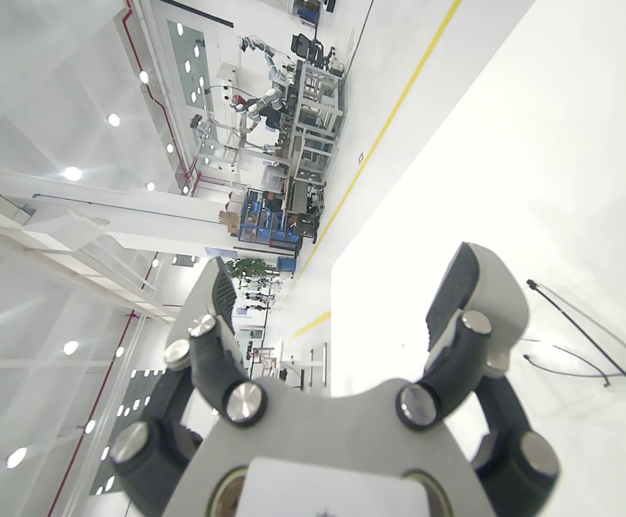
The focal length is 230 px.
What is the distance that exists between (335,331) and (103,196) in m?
5.878

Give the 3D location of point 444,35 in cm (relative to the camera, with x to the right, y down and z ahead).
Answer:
(94.5, -159.7, 143.1)

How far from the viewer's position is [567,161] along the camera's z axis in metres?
0.216

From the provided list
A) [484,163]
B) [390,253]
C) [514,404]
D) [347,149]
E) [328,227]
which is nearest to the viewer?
[514,404]

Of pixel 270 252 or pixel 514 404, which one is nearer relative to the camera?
pixel 514 404

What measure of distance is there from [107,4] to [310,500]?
641.4cm

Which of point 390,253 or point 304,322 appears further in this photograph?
point 304,322

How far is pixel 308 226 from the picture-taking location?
4.438 meters

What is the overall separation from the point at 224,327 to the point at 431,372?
0.238ft

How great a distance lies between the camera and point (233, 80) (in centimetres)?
538.7

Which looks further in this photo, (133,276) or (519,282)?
(133,276)

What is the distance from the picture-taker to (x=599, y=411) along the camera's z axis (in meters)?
0.184

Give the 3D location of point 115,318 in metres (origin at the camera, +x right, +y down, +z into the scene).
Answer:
(-4.965, 1.479, 6.432)

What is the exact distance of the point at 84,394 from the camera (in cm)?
576.7

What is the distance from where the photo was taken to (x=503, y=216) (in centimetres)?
28.1

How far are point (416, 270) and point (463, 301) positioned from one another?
40.0cm

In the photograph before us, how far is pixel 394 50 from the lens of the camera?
2.125m

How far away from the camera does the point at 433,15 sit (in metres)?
1.551

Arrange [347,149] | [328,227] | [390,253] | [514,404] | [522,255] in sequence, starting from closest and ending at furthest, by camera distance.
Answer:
[514,404]
[522,255]
[390,253]
[347,149]
[328,227]

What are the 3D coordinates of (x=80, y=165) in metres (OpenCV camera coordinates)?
(-4.383, -1.797, 4.629)

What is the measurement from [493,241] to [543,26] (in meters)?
0.287

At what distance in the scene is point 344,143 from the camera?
346.3 cm

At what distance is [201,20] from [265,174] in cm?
384.9
